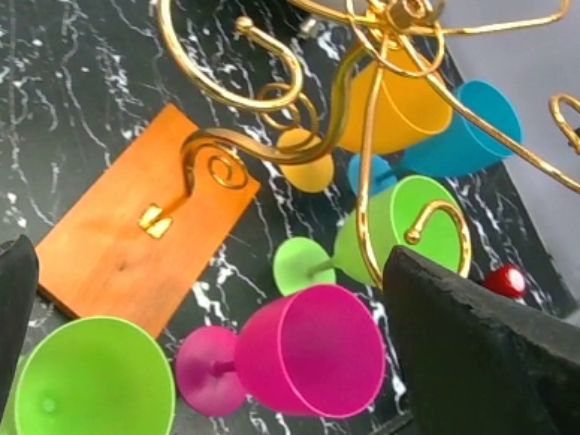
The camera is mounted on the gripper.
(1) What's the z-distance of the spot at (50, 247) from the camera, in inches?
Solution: 17.1 inches
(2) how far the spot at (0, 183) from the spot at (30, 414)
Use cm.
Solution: 18.6 centimetres
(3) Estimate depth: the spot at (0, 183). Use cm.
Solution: 44.5 centimetres
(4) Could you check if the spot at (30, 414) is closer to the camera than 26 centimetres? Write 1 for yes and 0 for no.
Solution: 0
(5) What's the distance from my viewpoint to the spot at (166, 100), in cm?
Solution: 56.2 centimetres
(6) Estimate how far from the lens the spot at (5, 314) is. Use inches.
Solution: 4.8 inches
